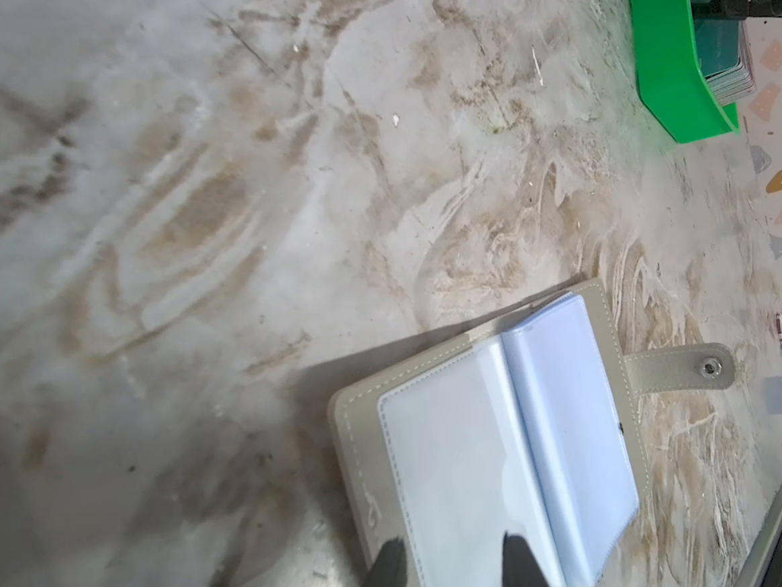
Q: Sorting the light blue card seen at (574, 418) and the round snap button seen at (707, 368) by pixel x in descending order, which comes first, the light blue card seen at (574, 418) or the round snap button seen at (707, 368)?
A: the round snap button
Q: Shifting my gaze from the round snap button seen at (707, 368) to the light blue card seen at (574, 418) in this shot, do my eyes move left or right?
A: left
